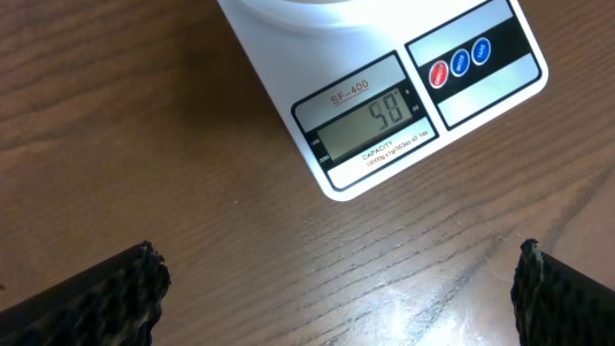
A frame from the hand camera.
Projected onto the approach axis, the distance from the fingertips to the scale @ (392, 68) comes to 13.9 centimeters.
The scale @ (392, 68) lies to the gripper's right.
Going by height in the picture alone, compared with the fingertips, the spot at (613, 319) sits lower.
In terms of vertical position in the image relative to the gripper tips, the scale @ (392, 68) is further up.
